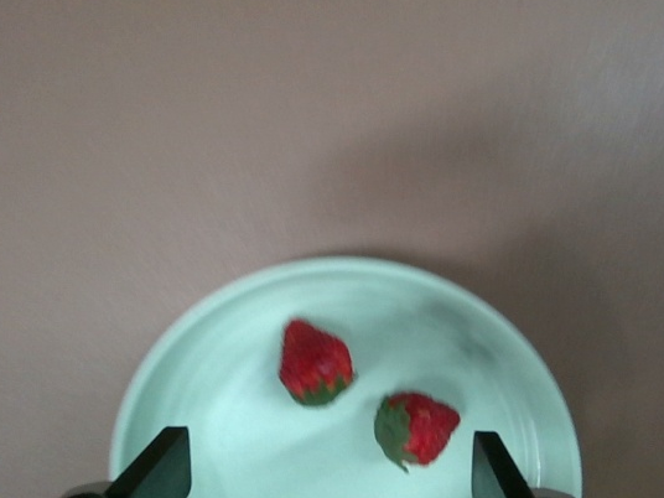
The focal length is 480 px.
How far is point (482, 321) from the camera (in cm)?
19.9
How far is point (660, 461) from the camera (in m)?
0.225
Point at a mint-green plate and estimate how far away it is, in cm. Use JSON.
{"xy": [297, 488], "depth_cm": 22.4}
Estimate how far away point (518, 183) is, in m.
0.213
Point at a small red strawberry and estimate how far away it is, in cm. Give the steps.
Position in the image: (316, 371)
Edge pixels: (296, 399), (329, 334)
Apparent span = sqrt((329 - 296)^2 + (399 - 334)^2) = 73 px
Actual span: about 3.0 cm
Distance = focal length * actual span / apparent span = 480 * 3.0 / 73 = 19.7 cm
